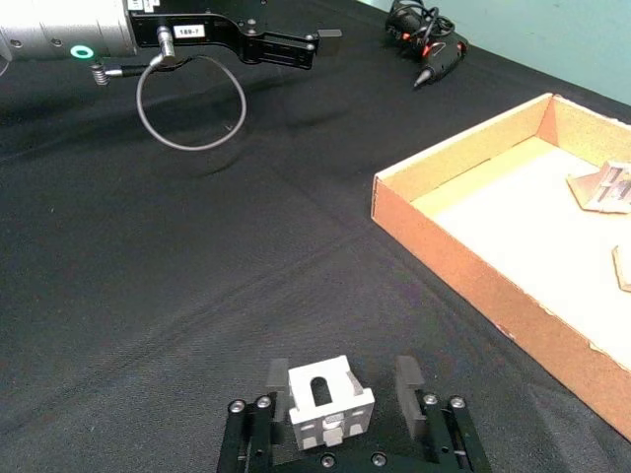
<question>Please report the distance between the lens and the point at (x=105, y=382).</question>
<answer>~208 mm</answer>
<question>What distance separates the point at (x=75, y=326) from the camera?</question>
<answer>~233 mm</answer>
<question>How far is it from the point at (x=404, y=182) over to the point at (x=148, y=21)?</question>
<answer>~209 mm</answer>
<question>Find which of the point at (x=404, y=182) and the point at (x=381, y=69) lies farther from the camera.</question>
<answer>the point at (x=381, y=69)</answer>
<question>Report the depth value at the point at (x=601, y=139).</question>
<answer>~315 mm</answer>
